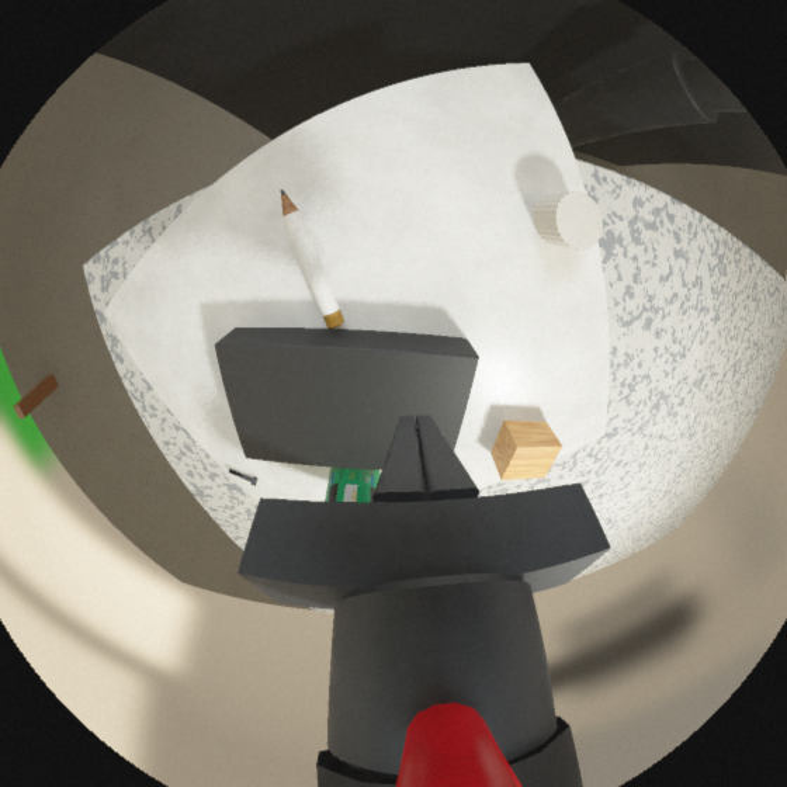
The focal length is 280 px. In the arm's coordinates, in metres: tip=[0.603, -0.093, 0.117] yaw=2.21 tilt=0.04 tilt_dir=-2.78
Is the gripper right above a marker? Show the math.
Marker: at (311, 263)
Going straight down, the gripper lands at: (408, 368)
Error right in the image ≈ -0.059 m
Error up in the image ≈ 0.068 m
Image right, in the arm's axes = (cos(yaw), sin(yaw)) = (cos(2.21), sin(2.21)) = (-0.597, 0.803)
Image up, in the arm's axes = (-sin(yaw), cos(yaw)) = (-0.803, -0.597)
Move = error right * image right + error up * image up = -0.059 * (-0.597, 0.803) + 0.068 * (-0.803, -0.597) = (-0.019, -0.088) m
New position = tip + move = (0.603, -0.093) + (-0.019, -0.088) = (0.584, -0.181) m
Length of the move = sqrt((-0.019)^2 + (-0.088)^2) = 0.090 m
Lined up (within 0.02 m)? 0.090 >= 0.02, so no
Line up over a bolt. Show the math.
Bolt: at (243, 475)
Going straight down, the gripper lands at: (408, 368)
Error right in the image ≈ -0.183 m
Error up in the image ≈ -0.142 m
Image right, in the arm's axes = (cos(yaw), sin(yaw)) = (cos(2.21), sin(2.21)) = (-0.597, 0.803)
Image up, in the arm's axes = (-sin(yaw), cos(yaw)) = (-0.803, -0.597)
Move = error right * image right + error up * image up = -0.183 * (-0.597, 0.803) + (-0.142) * (-0.803, -0.597) = (0.223, -0.062) m
New position = tip + move = (0.603, -0.093) + (0.223, -0.062) = (0.826, -0.155) m
Length of the move = sqrt(0.223^2 + (-0.062)^2) = 0.231 m
Lined up before the move (within 0.02 m)? 0.231 >= 0.02, so no
